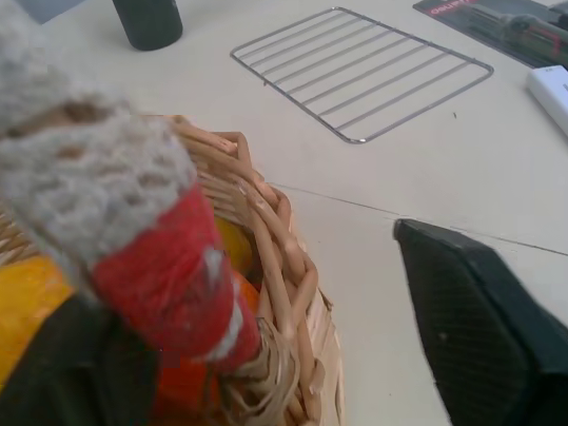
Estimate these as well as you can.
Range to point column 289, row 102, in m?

Approximately 0.370 m.

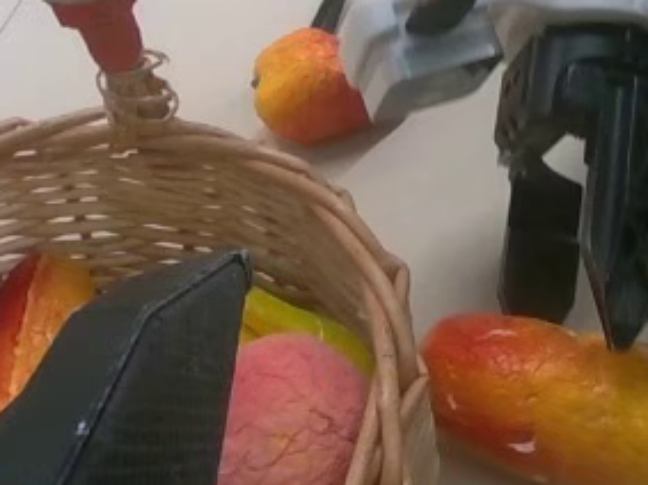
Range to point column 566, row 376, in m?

Approximately 0.268 m.

